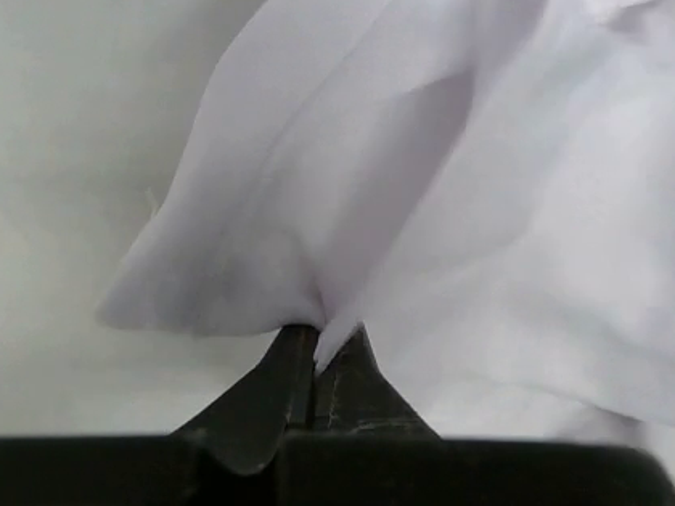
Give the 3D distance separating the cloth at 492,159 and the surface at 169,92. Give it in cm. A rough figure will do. approx. 10 centimetres
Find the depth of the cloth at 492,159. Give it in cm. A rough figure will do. approx. 19 centimetres
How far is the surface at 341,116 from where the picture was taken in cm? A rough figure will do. approx. 17 centimetres
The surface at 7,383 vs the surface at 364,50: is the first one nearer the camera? no
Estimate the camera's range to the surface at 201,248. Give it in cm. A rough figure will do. approx. 18 centimetres
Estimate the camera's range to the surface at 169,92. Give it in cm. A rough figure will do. approx. 18 centimetres
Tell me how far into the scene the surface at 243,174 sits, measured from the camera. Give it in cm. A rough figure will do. approx. 17 centimetres
